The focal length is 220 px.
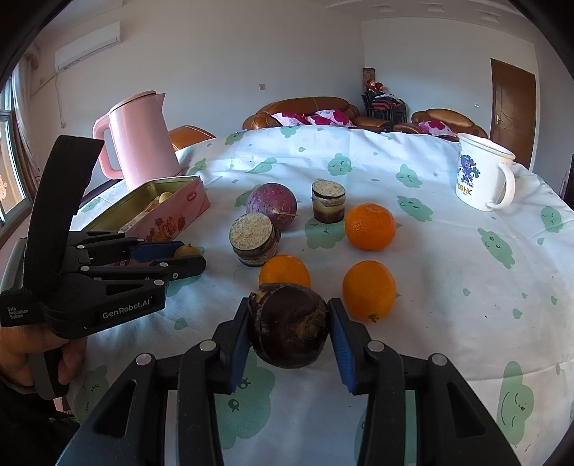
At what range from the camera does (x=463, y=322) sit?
0.115 meters

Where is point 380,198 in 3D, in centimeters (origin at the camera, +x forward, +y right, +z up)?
(25.8, 11.6, 6.1)

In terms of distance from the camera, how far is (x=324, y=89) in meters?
2.932

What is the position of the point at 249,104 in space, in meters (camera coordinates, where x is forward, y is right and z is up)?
(2.396, -0.515, 1.843)

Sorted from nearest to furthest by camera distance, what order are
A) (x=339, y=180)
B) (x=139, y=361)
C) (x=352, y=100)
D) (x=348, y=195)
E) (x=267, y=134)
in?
(x=139, y=361) < (x=348, y=195) < (x=339, y=180) < (x=267, y=134) < (x=352, y=100)

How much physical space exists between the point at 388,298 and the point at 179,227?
243mm

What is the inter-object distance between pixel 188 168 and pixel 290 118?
2.190 m

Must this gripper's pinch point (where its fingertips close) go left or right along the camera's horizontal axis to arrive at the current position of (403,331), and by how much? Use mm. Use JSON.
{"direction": "right", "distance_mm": 73}

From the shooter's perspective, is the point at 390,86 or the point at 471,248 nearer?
the point at 471,248

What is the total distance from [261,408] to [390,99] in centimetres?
428.7

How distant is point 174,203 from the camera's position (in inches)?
9.35

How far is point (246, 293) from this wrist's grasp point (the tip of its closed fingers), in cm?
5.1

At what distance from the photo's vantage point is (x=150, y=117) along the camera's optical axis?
32.7 cm

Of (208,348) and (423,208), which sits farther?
(423,208)

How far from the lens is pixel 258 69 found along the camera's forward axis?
7.190 feet

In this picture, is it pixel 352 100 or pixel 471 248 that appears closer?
pixel 471 248

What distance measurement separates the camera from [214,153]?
0.451 m

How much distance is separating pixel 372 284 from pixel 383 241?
0.062m

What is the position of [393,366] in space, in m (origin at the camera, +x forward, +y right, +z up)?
(0.061, 0.035, -0.041)

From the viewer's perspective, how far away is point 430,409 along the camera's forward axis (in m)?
0.044

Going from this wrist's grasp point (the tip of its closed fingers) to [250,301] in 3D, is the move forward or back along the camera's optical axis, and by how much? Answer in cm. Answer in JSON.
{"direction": "back", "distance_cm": 2.6}

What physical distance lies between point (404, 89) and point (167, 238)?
14.948 ft

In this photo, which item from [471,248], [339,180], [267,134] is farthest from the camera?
[267,134]

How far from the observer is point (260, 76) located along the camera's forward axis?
7.411ft

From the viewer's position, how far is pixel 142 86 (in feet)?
4.825

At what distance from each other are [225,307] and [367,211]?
0.460 ft

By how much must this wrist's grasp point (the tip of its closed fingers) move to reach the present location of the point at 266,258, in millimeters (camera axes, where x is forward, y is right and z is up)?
(55, -21, 27)
